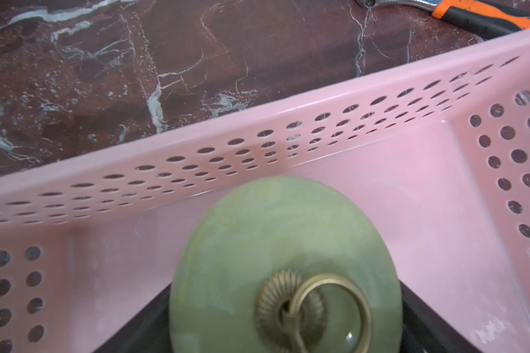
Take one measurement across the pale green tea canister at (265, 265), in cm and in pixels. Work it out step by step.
Physical span ≈ 7.5 cm
Endpoints: (178, 265), (393, 265)
Span in the image = 393 - 178 = 215 px
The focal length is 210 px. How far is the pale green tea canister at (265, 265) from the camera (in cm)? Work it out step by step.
Distance = focal length × physical span / span in the image = 210 × 7.5 / 215 = 7.3 cm
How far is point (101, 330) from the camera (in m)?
0.145
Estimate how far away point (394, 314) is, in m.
0.068
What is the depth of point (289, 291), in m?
0.062
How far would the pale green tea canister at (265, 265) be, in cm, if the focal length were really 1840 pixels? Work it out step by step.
Distance = focal length × physical span / span in the image = 1840 × 7.5 / 215 = 64.2 cm
